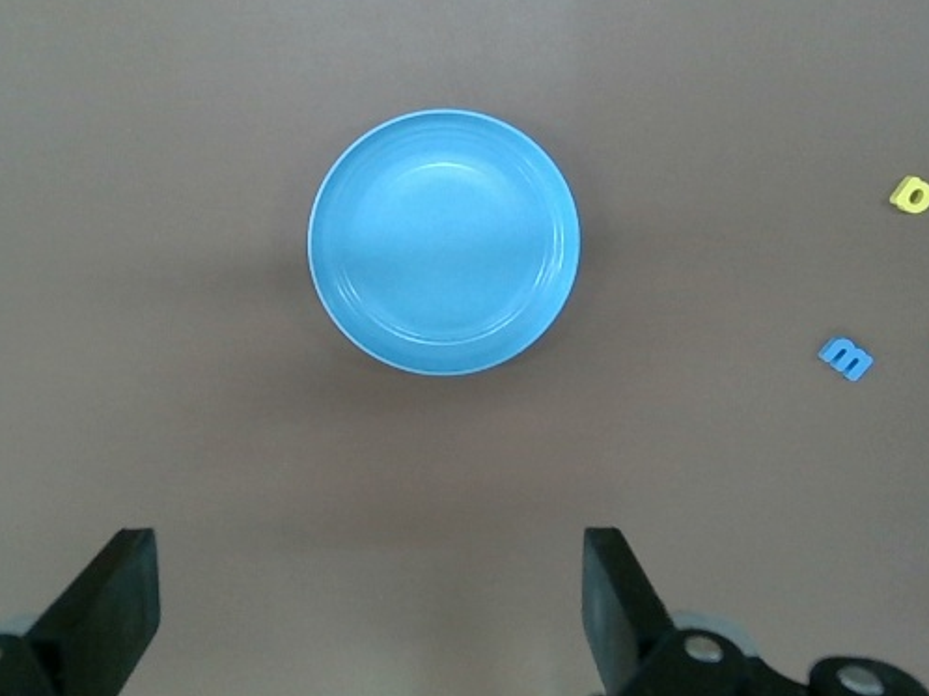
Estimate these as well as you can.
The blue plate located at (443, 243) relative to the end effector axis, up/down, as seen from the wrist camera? Shift 49 mm up to line up.
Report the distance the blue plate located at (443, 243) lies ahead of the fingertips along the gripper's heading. Roughly 385 mm.
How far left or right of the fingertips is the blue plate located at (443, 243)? Approximately 28 mm to the right.
